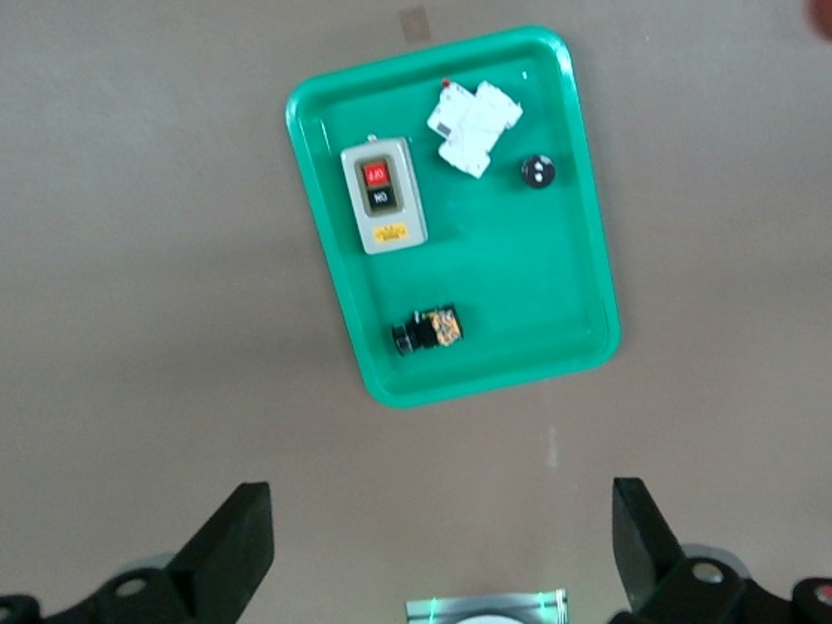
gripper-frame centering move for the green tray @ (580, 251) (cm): 10.8 right; 4.6 up
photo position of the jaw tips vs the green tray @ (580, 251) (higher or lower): lower
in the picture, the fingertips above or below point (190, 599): above
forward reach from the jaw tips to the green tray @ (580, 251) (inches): 16.5
